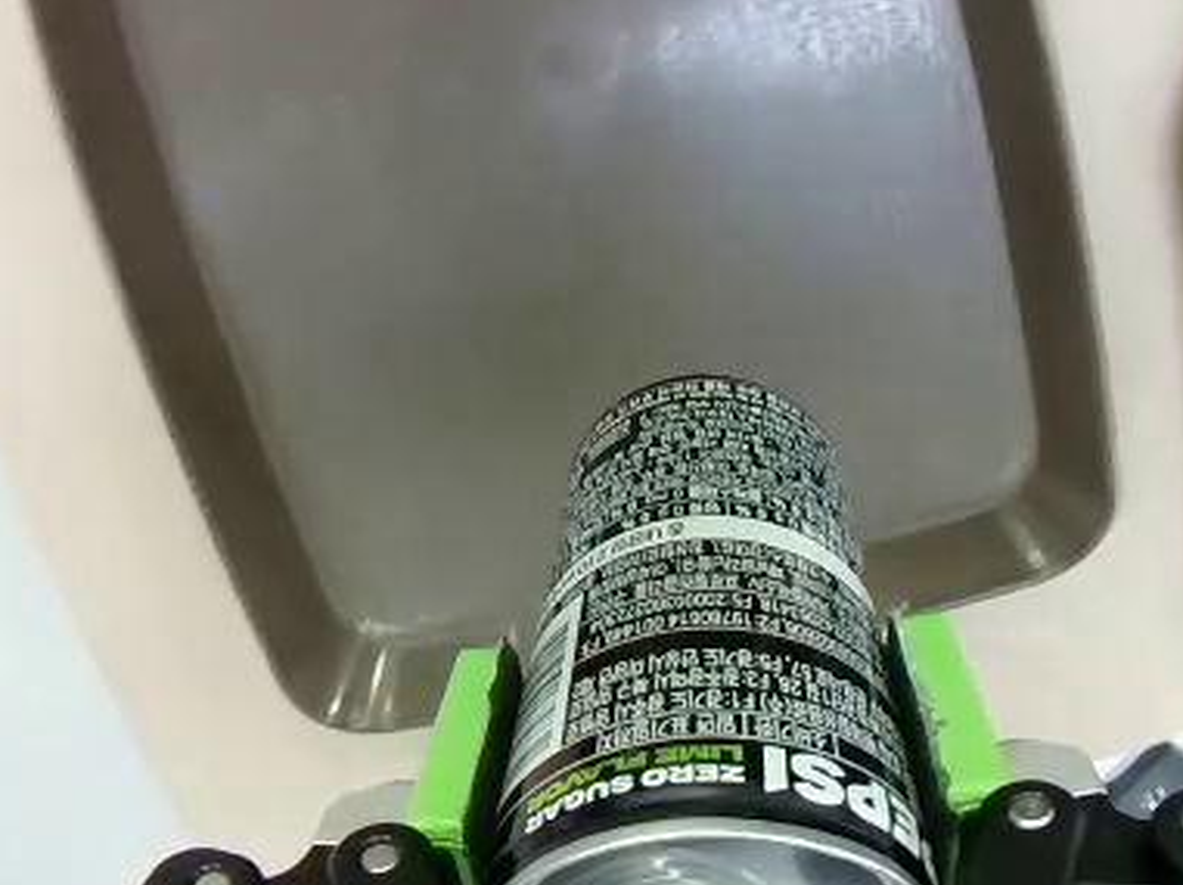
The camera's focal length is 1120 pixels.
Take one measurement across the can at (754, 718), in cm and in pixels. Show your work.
Actual span: about 4.2 cm
Edges: (520, 718), (895, 718)
Span in the image = 895 - 520 = 375 px
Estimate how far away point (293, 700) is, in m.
0.367
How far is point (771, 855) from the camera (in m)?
0.095
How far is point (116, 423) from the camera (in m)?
0.365
